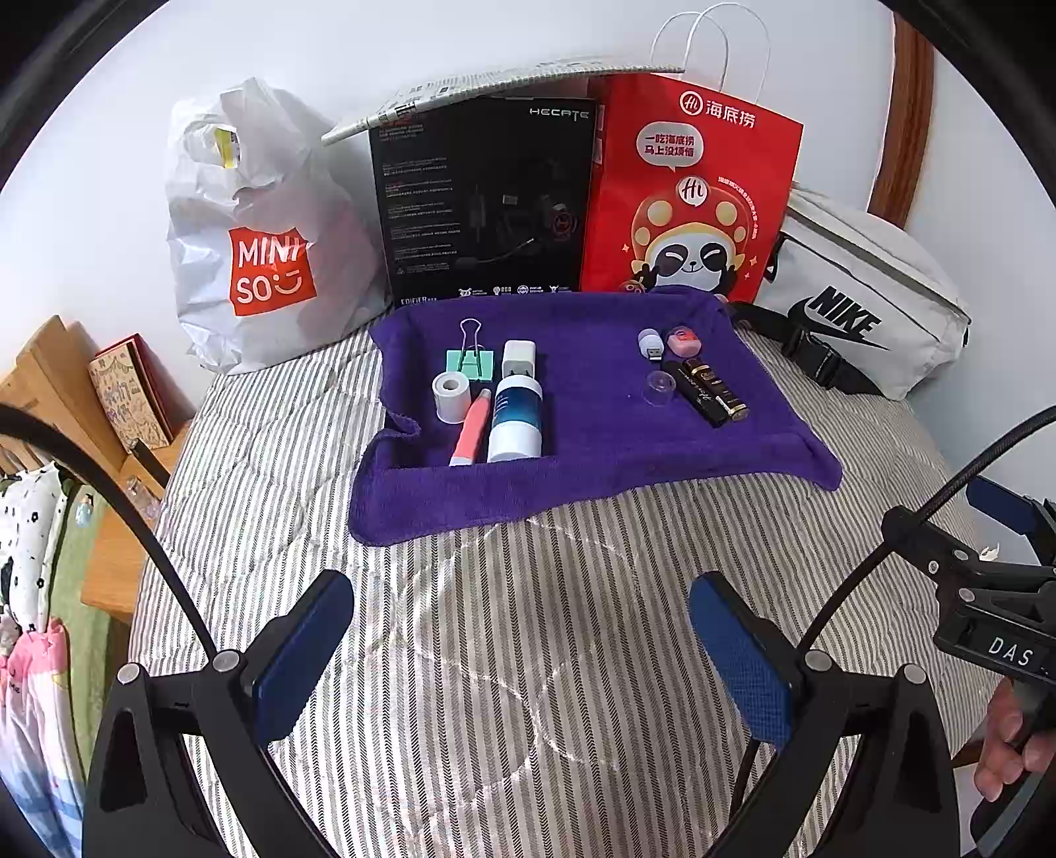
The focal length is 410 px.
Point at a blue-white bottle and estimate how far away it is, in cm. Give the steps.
Position in the image: (517, 418)
Endpoints: (492, 418), (540, 418)
Apparent size = 540 − 492 = 48 px
Real size ≈ 3.3 cm
Depth = focal length × real size / apparent size = 410 × 3.3 / 48 = 28.2 cm
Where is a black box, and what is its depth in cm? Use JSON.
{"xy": [482, 205], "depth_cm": 33.7}
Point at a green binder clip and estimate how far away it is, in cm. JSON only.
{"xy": [470, 360], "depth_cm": 34.0}
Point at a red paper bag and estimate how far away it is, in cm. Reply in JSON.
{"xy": [693, 198], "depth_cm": 32.6}
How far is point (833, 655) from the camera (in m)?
0.20
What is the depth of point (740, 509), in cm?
27.5
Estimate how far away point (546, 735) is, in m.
0.18
